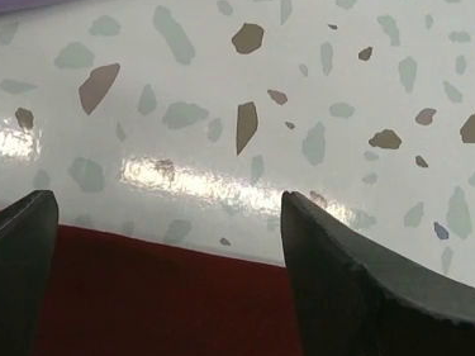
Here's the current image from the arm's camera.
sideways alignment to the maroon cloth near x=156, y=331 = 9 mm left
